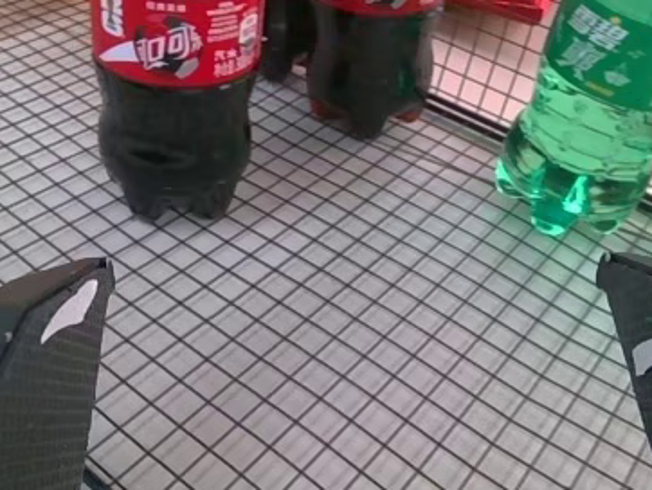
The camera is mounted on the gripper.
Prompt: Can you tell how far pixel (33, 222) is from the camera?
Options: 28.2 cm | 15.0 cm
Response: 28.2 cm

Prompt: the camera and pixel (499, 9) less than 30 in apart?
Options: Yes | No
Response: Yes

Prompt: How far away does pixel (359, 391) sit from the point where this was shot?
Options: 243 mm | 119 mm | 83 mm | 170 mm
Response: 243 mm

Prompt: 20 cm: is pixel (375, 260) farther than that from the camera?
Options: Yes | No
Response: Yes

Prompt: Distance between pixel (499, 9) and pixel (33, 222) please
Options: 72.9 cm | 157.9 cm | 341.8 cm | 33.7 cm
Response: 33.7 cm

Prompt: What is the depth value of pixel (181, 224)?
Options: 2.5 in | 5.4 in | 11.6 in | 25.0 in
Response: 11.6 in

